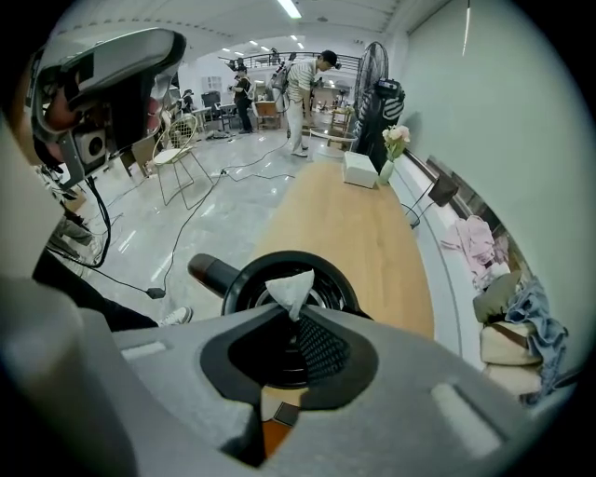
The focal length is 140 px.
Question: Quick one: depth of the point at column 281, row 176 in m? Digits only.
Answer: 1.56

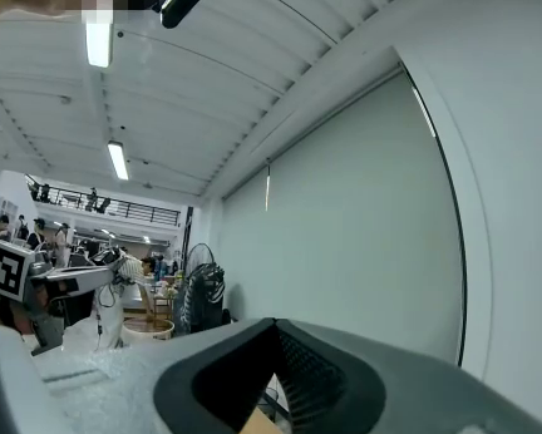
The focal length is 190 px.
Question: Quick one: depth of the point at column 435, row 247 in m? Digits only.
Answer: 0.78

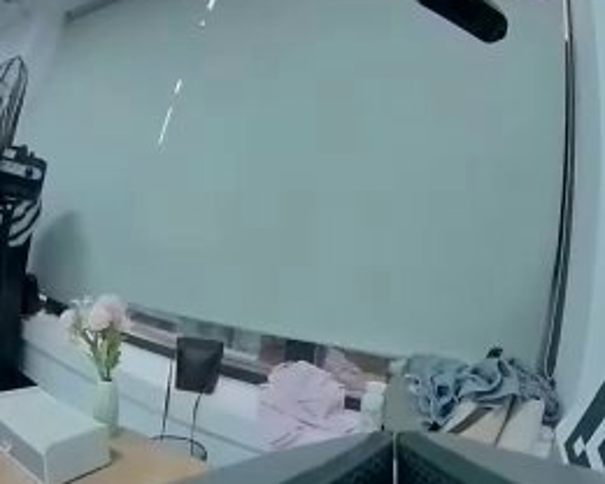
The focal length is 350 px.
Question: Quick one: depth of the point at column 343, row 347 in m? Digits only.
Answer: 1.25

